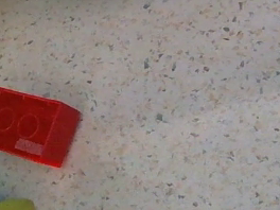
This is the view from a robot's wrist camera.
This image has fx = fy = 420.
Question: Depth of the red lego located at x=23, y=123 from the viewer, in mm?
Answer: 222 mm.

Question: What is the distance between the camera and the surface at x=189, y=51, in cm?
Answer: 22.3 cm.

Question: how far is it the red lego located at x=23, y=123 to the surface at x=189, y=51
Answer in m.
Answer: 0.094 m.

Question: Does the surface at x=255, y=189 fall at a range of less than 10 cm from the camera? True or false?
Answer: False.

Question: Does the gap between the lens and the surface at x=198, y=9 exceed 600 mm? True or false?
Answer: False.

